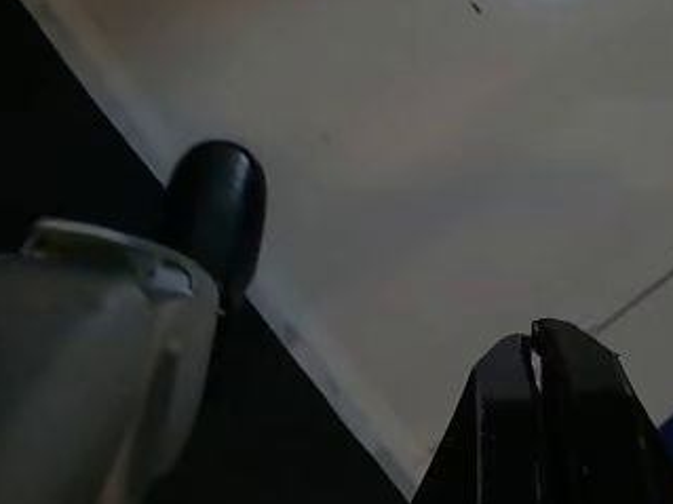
Report the depth value at the spot at pixel x=454, y=311. Give it in m.
0.696 meters.
is the spot at pixel x=454, y=467 more distant from the lens than the spot at pixel x=279, y=287
No.
how far away is the spot at pixel x=342, y=55 from the spot at pixel x=454, y=311
Give it in m.
0.223 meters.
Let me know the depth of the spot at pixel x=539, y=252. Give it in m.
0.694 meters.
What is the distance between the spot at pixel x=279, y=287 and the spot at pixel x=539, y=252, measured point to point in m?
0.212 meters.
The spot at pixel x=342, y=55 is how far from the camera in m?
0.658 meters.
